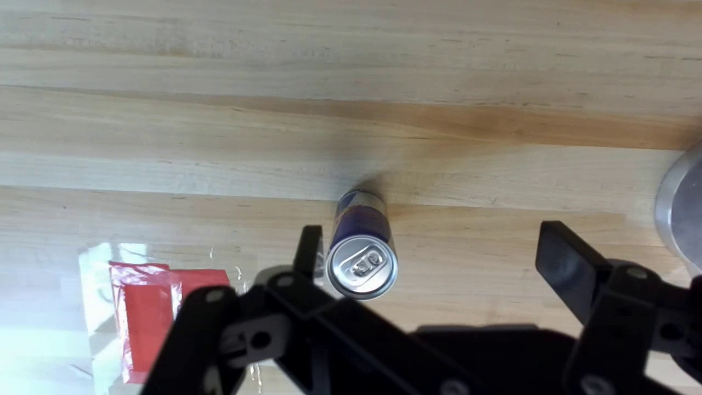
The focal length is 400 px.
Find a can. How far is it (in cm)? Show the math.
Position in the image: (362, 258)
Opposite edges: (331, 238), (394, 251)
Size in the image = sqrt((394 - 331)**2 + (251 - 238)**2) = 64 px
Physical size ~ 4.7 cm
Depth = focal length * physical size / size in the image = 400 * 4.7 / 64 = 29.4 cm
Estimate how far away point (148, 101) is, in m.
0.391
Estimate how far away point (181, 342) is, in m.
0.093
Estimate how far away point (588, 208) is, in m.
0.410
